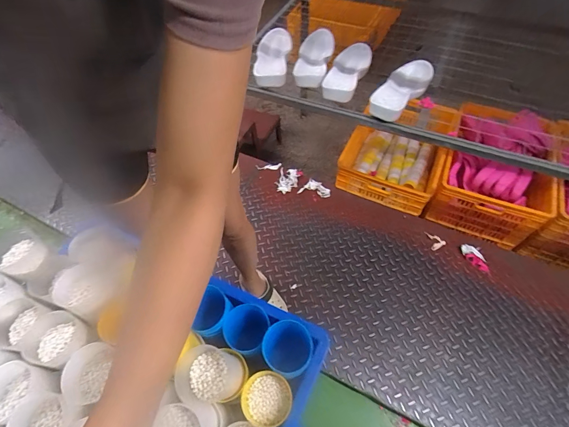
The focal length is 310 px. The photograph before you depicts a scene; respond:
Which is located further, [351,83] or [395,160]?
[395,160]

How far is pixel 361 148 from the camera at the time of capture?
1.723 meters

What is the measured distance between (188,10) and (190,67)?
3.3 cm

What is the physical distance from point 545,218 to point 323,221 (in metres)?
0.897

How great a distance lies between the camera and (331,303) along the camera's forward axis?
1042 mm

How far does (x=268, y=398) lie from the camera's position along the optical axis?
41.3 cm

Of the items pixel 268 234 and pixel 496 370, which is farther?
pixel 268 234

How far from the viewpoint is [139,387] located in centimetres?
23.0

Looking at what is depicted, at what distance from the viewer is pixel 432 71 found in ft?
3.381

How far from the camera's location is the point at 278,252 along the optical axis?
1.153 m

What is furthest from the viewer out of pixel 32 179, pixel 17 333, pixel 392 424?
pixel 32 179

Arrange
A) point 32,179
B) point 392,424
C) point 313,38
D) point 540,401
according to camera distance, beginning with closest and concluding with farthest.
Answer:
point 392,424 < point 540,401 < point 313,38 < point 32,179

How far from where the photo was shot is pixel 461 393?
2.882 feet

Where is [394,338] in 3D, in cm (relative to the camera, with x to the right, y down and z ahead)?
(34.3, 38.7, 96.8)

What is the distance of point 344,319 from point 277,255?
0.320 m

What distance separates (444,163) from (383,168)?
310 millimetres

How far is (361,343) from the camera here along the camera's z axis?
97.0 centimetres

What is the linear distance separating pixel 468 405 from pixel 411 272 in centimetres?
39.6

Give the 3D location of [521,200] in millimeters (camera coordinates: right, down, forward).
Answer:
(949, -51, 1249)

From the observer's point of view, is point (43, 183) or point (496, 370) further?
point (43, 183)

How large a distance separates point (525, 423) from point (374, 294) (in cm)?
49.3

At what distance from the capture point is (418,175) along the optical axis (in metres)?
1.517

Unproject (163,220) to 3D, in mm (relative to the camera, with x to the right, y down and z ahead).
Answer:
(-102, 6, 263)
